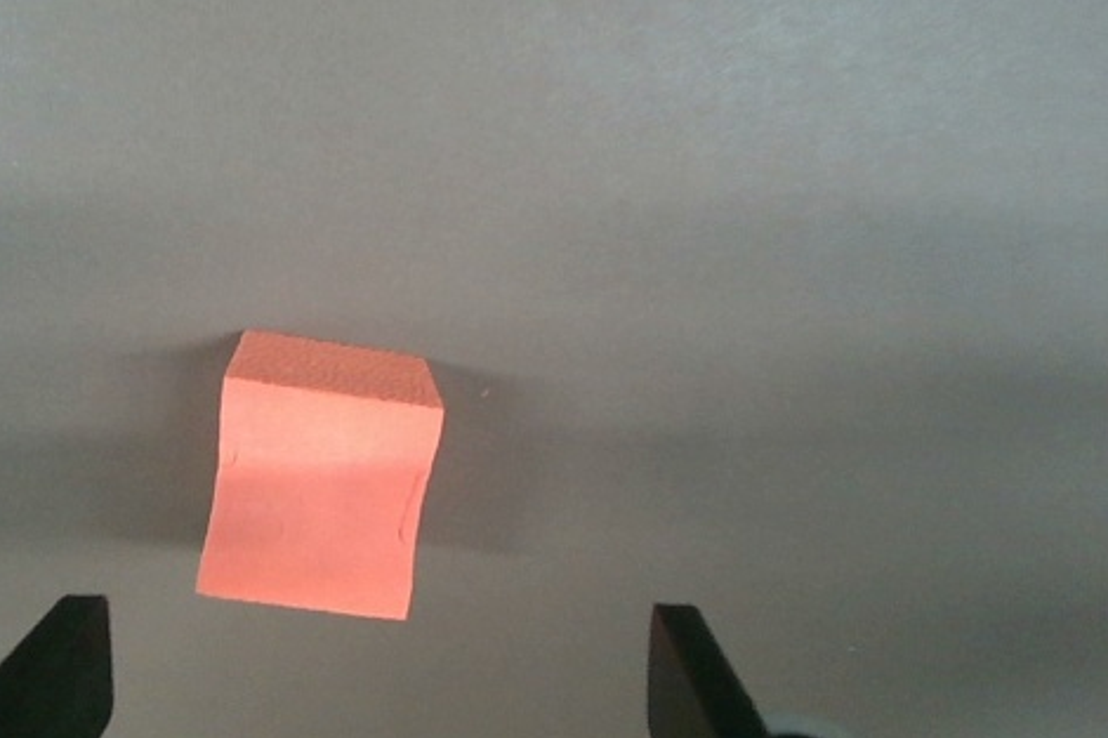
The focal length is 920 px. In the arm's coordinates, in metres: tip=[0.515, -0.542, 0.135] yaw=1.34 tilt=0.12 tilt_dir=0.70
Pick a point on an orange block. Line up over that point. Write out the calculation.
Orange block: at (319, 477)
Where the gripper would land: (371, 499)
Gap right in the picture ≈ -0.013 m
Gap up in the picture ≈ 0.007 m
Picture right, in the arm's axes = (cos(yaw), sin(yaw)) = (cos(1.34), sin(1.34)) = (0.229, 0.973)
Picture up, in the arm's axes = (-sin(yaw), cos(yaw)) = (-0.973, 0.229)
Move = gap right × picture right + gap up × picture up = -0.013 × (0.229, 0.973) + 0.007 × (-0.973, 0.229) = (-0.010, -0.011) m
New position = tip + move = (0.515, -0.542) + (-0.010, -0.011) = (0.505, -0.553) m
Length of the move = √((-0.010)² + (-0.011)²) = 0.015 m
Already lined up (within 0.02 m)? 0.015 < 0.02, so yes
